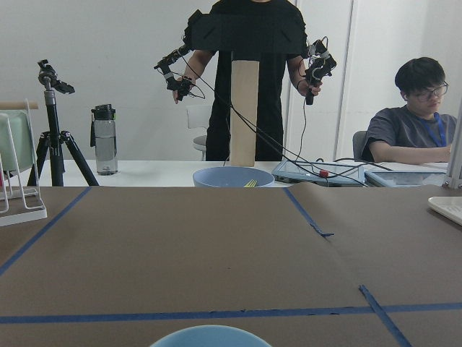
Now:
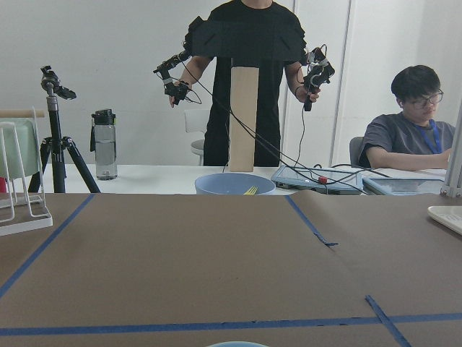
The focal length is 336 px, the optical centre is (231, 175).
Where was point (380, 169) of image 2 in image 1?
[383, 163]
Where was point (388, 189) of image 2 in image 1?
[389, 182]
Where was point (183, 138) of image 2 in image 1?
[186, 134]
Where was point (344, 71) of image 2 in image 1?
[348, 66]
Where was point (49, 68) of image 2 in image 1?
[46, 62]
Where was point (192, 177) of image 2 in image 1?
[192, 171]
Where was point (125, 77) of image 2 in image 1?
[128, 74]
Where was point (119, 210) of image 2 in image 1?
[114, 203]
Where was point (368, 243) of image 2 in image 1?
[365, 233]
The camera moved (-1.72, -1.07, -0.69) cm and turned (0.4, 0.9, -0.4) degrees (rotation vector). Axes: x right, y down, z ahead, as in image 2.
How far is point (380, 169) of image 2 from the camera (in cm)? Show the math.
Same point in image 1: (383, 163)
Lens distortion: small
Corrected for the turn = (383, 163) rotated by (-0.4, -0.9, 0.4) degrees = (377, 166)
Disparity in x = 377 - 380 = -3 px, too small to triangulate
Depth by eye ~ 143.7 cm
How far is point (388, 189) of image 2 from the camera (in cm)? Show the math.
Same point in image 1: (389, 182)
Lens distortion: small
Corrected for the turn = (389, 182) rotated by (-0.4, -0.9, 0.4) degrees = (383, 185)
Disparity in x = 383 - 388 = -5 px, too small to triangulate
Depth by eye ~ 104.2 cm
